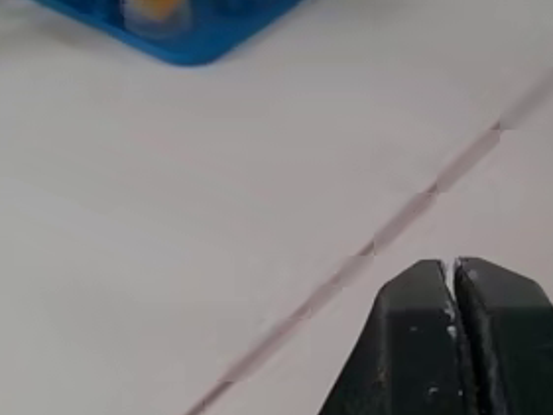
Give me the range from the camera to pixel (341, 274). That's 9.3 inches.
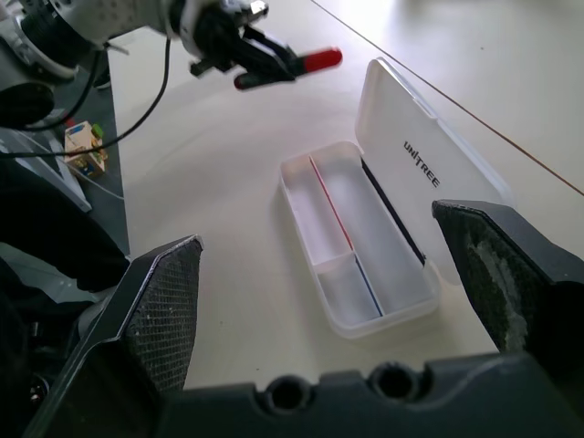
Give me the range from the camera to pixel (484, 167). That's 8.3 inches.
